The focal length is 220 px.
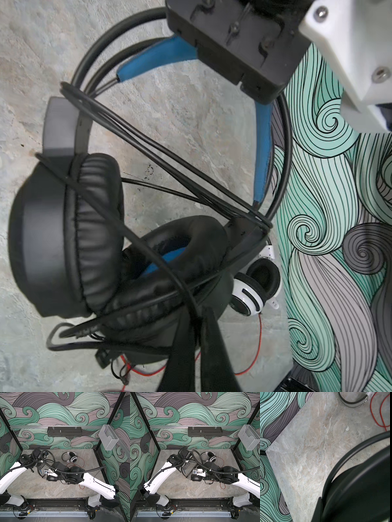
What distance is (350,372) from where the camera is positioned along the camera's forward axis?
0.616 metres

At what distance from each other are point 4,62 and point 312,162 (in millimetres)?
695

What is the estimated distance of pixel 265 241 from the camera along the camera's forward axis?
6.80 inches

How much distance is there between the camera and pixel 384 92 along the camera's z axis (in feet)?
0.366

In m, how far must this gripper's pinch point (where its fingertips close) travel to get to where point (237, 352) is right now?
0.593

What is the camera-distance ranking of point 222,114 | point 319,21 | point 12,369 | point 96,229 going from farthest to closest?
point 222,114, point 12,369, point 96,229, point 319,21

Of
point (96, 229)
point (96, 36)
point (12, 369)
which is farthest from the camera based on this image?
point (96, 36)

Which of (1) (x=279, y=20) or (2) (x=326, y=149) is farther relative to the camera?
(2) (x=326, y=149)

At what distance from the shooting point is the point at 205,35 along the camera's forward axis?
10.0 cm

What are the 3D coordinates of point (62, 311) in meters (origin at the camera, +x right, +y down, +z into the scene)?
(-0.080, 0.065, 0.134)

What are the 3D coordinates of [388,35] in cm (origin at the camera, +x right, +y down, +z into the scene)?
(9.0, -7.0, 10.2)

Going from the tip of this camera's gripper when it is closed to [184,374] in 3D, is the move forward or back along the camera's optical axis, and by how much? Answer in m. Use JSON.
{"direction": "back", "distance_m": 0.034}

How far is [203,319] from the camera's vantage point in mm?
84

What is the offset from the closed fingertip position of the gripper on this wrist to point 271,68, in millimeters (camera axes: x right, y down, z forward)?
(35, -103, 5)

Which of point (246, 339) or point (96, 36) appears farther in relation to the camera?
point (246, 339)

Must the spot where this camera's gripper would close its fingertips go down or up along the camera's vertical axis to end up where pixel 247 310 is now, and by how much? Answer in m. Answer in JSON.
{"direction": "down", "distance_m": 0.191}

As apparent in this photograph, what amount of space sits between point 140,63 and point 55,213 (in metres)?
0.106

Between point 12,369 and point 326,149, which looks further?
point 326,149

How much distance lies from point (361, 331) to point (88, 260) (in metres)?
0.740

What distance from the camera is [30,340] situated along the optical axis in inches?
12.64

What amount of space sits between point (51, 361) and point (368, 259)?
2.278 feet

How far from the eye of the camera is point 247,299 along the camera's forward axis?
487 millimetres

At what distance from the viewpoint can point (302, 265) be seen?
0.690m

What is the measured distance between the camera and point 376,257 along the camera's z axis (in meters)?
0.545

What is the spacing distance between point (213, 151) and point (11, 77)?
39.8 centimetres

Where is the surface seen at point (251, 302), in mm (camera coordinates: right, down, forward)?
(121, 218, 487)

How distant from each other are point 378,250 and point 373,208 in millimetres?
97
